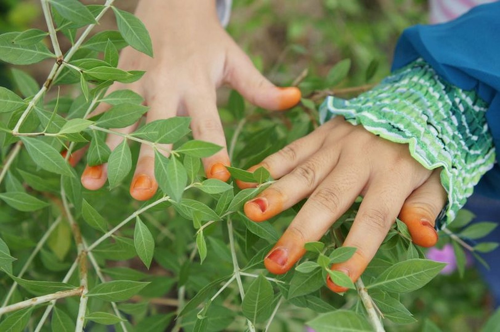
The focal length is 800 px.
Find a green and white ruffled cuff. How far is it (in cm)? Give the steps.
Location: (427, 126)
Endpoints: (330, 96), (490, 168)
Size in pixels = sqrt((490 - 330)^2 + (168 - 96)^2) = 175 px
Real size: about 10.8 cm
Depth = focal length * real size / size in pixels = 800 * 10.8 / 175 = 49.4 cm
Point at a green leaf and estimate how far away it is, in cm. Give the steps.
Location: (407, 276)
Endpoints: (366, 287), (445, 265)
Size in pixels = sqrt((445 - 366)^2 + (287 - 265)^2) = 82 px
Real size: about 4.1 cm
Depth = focal length * real size / size in pixels = 800 * 4.1 / 82 = 40.0 cm
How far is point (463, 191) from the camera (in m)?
0.47
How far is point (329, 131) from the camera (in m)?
0.50
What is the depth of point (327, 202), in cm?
44.7
